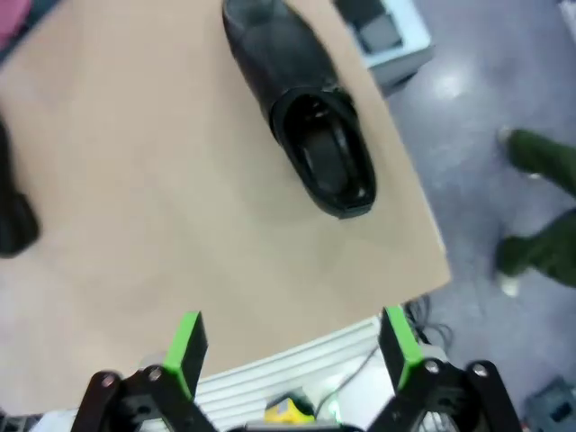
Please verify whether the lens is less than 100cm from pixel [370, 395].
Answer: yes
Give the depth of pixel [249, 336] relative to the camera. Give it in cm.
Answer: 43.3
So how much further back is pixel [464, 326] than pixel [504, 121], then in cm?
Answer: 27.0
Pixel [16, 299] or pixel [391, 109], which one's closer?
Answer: pixel [16, 299]
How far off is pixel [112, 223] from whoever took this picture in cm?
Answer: 39.4
